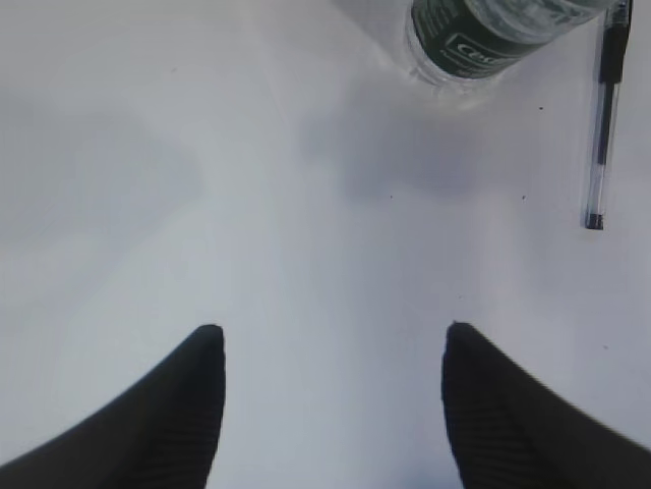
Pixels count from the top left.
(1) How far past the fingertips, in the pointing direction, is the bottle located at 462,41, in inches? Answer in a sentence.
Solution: In the pointing direction, the distance still to close between the jaws and the bottle located at 462,41 is 5.0 inches.
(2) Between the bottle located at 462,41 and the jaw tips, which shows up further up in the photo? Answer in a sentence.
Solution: In the photo, the bottle located at 462,41 appears further up.
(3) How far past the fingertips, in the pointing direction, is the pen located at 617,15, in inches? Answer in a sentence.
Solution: In the pointing direction, the distance still to close between the jaws and the pen located at 617,15 is 8.3 inches.
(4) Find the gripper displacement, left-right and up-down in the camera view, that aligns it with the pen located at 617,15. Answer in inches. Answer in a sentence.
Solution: Aligning the claw with the pen located at 617,15 in the end effector's frame takes 6.4 inches right and 3.2 inches up.
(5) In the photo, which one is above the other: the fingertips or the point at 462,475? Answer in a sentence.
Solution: In the photo, the fingertips are above the point at 462,475.
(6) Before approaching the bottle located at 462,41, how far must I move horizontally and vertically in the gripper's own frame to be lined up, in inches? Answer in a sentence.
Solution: The in-plane displacement from the gripper axis to the bottle located at 462,41 amounts to 2.2 inches right and 2.8 inches up.
